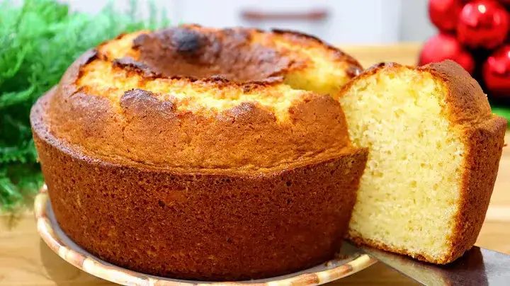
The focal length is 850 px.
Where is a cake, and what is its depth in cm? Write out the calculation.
Position in the image: (261, 152)
Edge pixels: (37, 145), (498, 163)
Size in pixels = sqrt((498 - 37)**2 + (163 - 145)**2) = 461 px
Actual size ~ 28.0 cm
Depth = focal length * actual size / size in pixels = 850 * 28.0 / 461 = 51.6 cm
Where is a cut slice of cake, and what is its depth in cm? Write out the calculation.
Position in the image: (422, 158)
Edge pixels: (416, 68), (428, 260)
Size in pixels = sqrt((428 - 416)**2 + (260 - 68)**2) = 192 px
Actual size ~ 11.8 cm
Depth = focal length * actual size / size in pixels = 850 * 11.8 / 192 = 52.2 cm
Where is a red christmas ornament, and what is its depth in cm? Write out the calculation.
Position in the image: (445, 52)
Edge pixels: (423, 46), (474, 60)
Size in pixels = sqrt((474 - 423)**2 + (60 - 46)**2) = 53 px
Actual size ~ 5.3 cm
Depth = focal length * actual size / size in pixels = 850 * 5.3 / 53 = 85.0 cm
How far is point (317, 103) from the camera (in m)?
0.522
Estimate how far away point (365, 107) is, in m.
0.533
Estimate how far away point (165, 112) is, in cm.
50.3
